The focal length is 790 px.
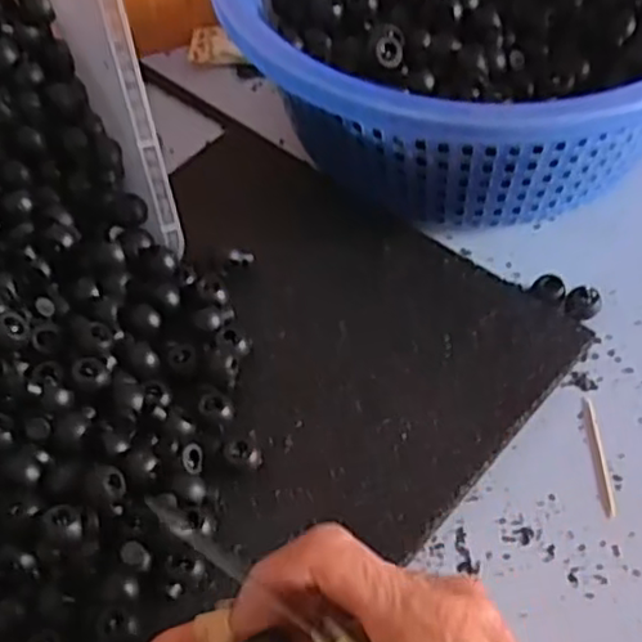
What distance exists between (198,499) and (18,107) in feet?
0.750

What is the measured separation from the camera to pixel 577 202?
43.0 cm

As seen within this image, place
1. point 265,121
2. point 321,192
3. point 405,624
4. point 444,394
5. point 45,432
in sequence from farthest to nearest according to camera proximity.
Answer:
1. point 265,121
2. point 321,192
3. point 444,394
4. point 45,432
5. point 405,624

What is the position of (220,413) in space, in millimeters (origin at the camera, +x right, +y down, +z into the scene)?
(-46, 44, 361)

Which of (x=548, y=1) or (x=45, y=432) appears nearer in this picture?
(x=45, y=432)

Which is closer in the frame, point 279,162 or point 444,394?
point 444,394

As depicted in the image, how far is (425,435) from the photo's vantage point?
14.06 inches

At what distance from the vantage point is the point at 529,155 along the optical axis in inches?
14.81

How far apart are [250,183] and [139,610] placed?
25.5cm

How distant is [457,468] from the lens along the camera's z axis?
13.60 inches

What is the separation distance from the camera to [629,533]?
0.331 m

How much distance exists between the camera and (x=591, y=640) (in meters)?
0.303

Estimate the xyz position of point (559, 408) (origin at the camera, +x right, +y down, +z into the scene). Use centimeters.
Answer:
(11.5, 4.3, 37.4)

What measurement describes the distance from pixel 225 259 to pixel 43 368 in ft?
0.360

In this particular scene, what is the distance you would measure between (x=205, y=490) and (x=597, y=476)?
0.582 feet

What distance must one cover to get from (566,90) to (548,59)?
30mm

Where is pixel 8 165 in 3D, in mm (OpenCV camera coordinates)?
(-156, -74, 422)

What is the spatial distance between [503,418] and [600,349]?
71 millimetres

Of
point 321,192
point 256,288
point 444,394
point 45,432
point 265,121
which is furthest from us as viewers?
point 265,121

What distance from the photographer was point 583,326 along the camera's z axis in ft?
1.286

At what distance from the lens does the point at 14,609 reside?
299mm

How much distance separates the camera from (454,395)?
0.370 meters

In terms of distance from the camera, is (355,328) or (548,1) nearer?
(355,328)
